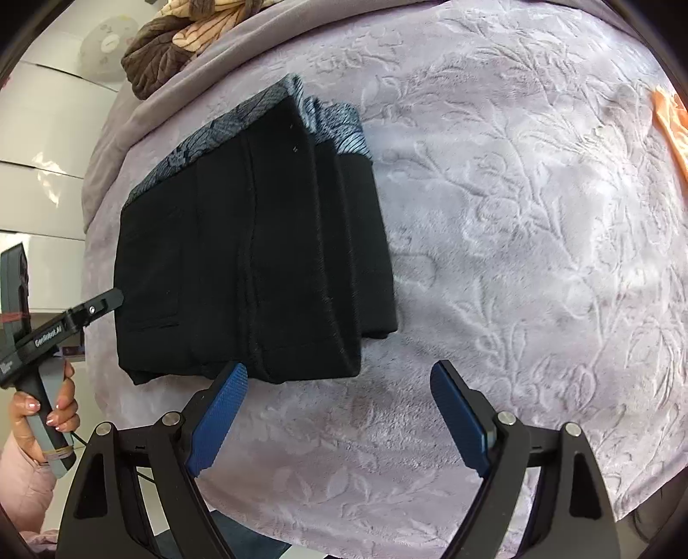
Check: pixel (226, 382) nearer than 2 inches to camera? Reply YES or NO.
NO.
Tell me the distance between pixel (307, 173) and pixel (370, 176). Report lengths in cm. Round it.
About 5 centimeters.
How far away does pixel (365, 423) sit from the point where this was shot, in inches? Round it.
About 6 inches.
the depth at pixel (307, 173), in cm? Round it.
About 13 centimeters.
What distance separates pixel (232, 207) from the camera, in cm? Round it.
About 15 centimeters.
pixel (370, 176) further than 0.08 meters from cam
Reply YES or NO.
YES.
